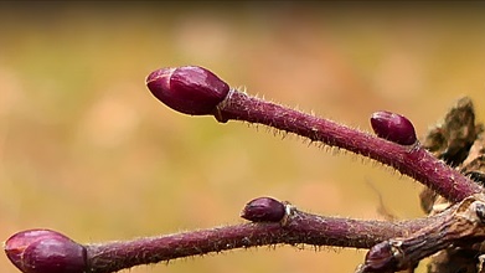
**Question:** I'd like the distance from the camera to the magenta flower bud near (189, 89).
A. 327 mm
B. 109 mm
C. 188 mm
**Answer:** B

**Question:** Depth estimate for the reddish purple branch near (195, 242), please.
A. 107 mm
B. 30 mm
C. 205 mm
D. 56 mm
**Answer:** A

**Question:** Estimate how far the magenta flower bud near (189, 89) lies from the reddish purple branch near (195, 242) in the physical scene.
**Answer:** 13 mm

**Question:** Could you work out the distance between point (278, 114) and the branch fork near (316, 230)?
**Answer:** 11 mm

